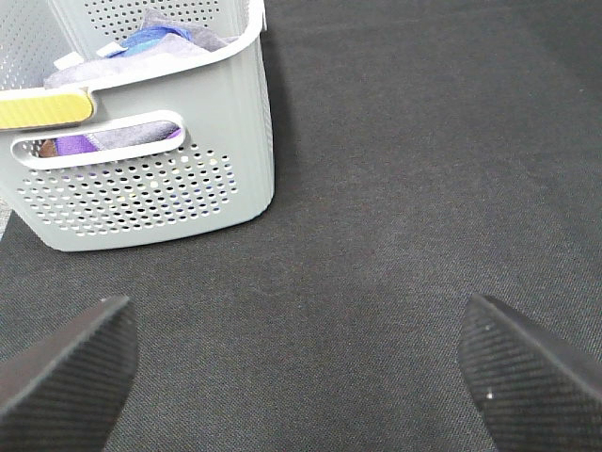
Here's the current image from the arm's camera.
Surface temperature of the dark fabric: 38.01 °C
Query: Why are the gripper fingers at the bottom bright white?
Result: They aren't white; the gripper fingers are dark grey or black.
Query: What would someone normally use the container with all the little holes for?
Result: Holding laundry or other household items
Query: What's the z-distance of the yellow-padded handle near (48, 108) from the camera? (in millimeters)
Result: Roughly 286 millimetres.
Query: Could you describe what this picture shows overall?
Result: A light grey plastic basket with perforated sides sits at the upper left on a dark, woven-looking surface, with fabric items inside it. Two dark, ridged gripper fingers reach in from the lower corners, and the rest of the surface is mostly bare.
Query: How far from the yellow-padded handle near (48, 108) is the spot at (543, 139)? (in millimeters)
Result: Roughly 445 millimetres.
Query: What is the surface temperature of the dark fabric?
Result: 38.01 °C
